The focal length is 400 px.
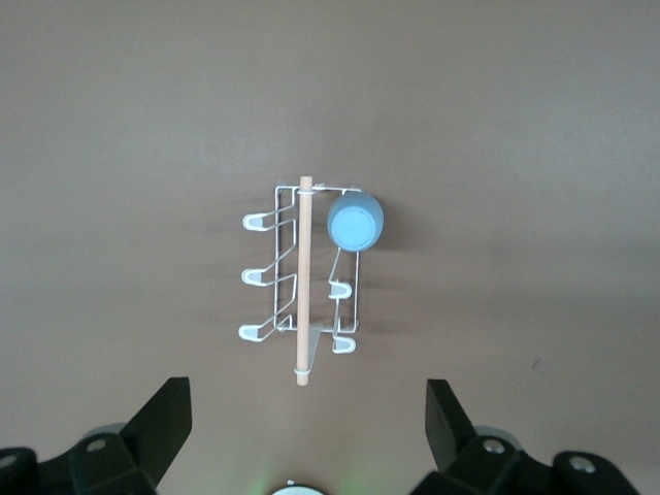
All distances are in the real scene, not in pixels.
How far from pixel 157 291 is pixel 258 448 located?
0.325 metres

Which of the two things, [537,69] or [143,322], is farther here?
[143,322]

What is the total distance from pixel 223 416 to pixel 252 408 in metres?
0.054

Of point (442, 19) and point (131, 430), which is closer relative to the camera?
point (131, 430)

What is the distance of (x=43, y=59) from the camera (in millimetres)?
610

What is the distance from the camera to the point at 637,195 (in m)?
0.590

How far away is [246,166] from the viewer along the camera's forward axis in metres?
0.619

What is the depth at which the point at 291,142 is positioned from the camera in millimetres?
609

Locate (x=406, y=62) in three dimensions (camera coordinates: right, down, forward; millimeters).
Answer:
(107, -276, 579)

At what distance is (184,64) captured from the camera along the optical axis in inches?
23.58

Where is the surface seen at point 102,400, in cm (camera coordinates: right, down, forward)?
(-40.9, 26.4, 70.3)

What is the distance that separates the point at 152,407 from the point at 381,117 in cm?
54.7

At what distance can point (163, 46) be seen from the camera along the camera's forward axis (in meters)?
0.596

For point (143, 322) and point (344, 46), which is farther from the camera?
point (143, 322)

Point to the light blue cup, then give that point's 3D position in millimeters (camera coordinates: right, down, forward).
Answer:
(356,222), at (26, -34, 462)

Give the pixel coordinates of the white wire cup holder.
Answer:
(303, 279)

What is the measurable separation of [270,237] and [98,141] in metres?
0.311

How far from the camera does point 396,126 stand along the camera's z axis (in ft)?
1.952

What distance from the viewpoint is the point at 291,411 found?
0.684m
